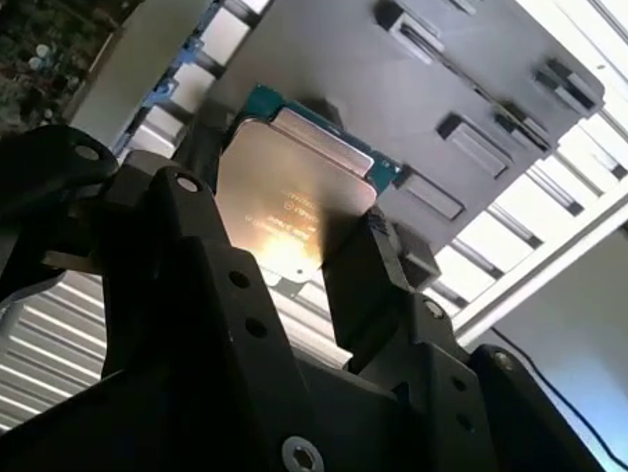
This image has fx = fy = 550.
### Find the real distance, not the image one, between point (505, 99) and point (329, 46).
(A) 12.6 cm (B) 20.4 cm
(A) 12.6 cm

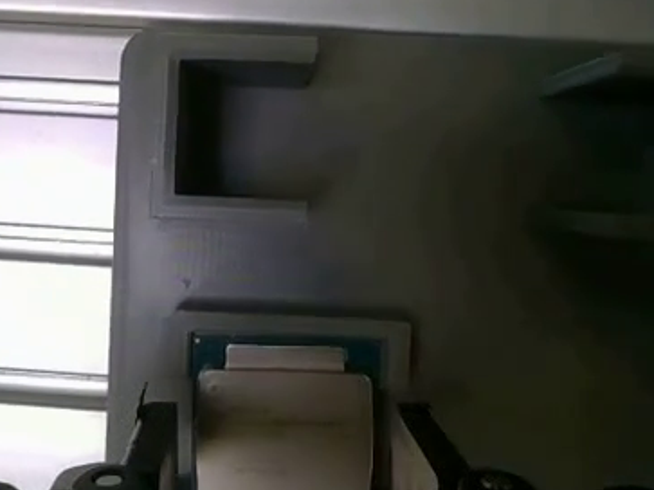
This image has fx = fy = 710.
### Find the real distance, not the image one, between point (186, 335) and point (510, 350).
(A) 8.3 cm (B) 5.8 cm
(A) 8.3 cm

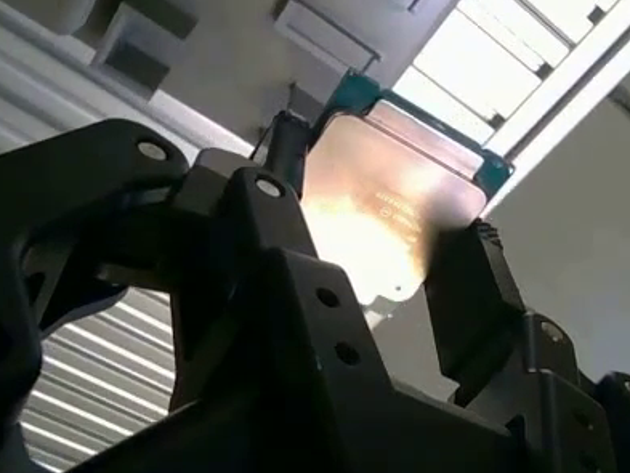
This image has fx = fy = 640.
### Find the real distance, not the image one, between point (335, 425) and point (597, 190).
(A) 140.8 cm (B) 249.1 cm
(A) 140.8 cm

